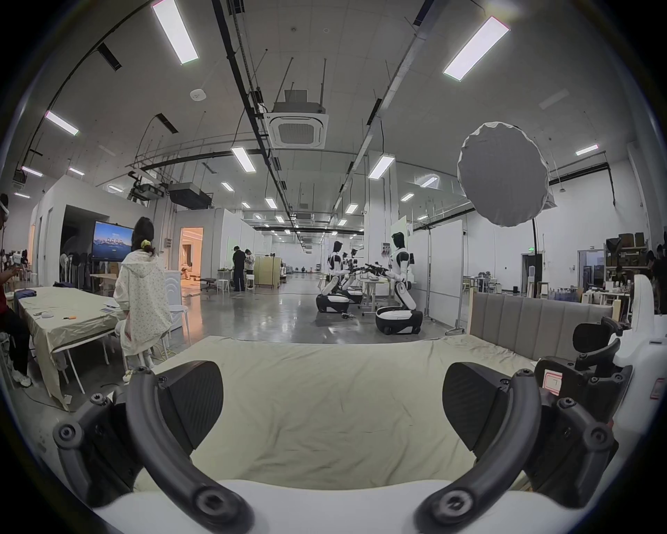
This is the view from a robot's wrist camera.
Point 246,358 — depth? Tell me briefly.
I'd estimate 0.90 m.

What depth would a depth sensor at the camera report for point 352,224? Tell me briefly.
I'd estimate 9.01 m.

Tell me: point 386,179 or point 221,139, which is nearer the camera? Tell me briefly.
Point 221,139 is closer.

